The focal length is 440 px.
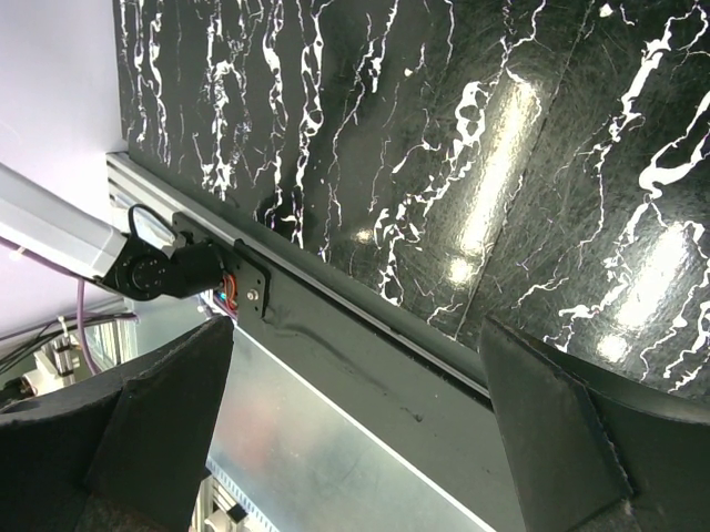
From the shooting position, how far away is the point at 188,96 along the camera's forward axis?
1.712 feet

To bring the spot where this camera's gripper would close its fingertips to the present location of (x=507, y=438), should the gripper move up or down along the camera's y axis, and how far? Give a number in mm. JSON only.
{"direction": "down", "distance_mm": 29}

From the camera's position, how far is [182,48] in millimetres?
501

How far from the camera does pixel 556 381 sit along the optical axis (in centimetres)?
9.2

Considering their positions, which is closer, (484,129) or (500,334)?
(500,334)

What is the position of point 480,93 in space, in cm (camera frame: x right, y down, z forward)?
(8.6, -12.5, 30.5)

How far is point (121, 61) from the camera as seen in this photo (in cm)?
59.4

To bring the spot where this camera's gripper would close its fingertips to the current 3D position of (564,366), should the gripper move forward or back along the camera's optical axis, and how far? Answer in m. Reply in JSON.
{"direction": "back", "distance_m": 0.052}

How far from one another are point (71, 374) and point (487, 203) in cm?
122.1

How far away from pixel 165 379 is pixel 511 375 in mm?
88

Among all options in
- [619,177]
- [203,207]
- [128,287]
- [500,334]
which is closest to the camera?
[500,334]

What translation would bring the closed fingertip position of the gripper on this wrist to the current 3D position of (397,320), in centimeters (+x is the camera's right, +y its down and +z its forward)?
(3.9, 2.9, 27.5)

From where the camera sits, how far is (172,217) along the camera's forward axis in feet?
1.986

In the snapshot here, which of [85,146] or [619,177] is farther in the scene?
[85,146]

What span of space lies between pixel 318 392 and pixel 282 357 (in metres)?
0.065

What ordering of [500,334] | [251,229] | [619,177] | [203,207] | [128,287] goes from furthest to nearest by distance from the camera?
[203,207] → [251,229] → [128,287] → [619,177] → [500,334]

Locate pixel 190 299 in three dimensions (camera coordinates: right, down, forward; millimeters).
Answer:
(-257, 44, 659)

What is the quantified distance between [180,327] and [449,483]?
489 mm

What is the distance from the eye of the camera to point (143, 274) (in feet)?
1.525

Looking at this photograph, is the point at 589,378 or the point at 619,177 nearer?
the point at 589,378

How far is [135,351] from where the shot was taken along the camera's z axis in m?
0.866

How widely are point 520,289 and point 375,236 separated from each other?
138mm

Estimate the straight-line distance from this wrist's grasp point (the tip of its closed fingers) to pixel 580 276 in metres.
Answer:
0.216

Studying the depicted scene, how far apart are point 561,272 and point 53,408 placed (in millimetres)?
305

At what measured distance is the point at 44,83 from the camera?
1.926 feet

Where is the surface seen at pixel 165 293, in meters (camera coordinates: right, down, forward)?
(-0.219, 0.025, 0.490)

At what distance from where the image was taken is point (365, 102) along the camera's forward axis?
1.205 feet
